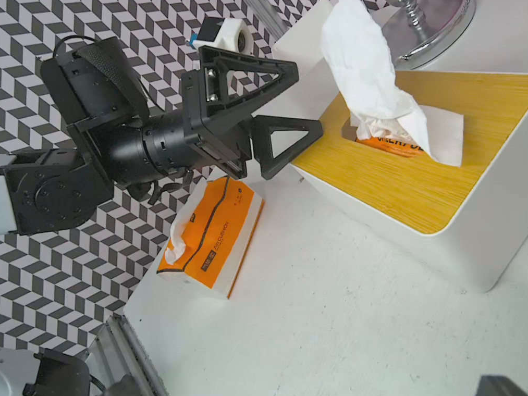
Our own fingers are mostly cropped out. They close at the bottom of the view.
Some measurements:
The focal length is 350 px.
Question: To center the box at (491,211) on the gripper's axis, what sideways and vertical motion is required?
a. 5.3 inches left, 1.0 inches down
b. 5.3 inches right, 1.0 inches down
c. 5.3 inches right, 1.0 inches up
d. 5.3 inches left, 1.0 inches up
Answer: b

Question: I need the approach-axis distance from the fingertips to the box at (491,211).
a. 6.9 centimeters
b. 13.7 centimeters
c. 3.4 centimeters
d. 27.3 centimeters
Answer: b

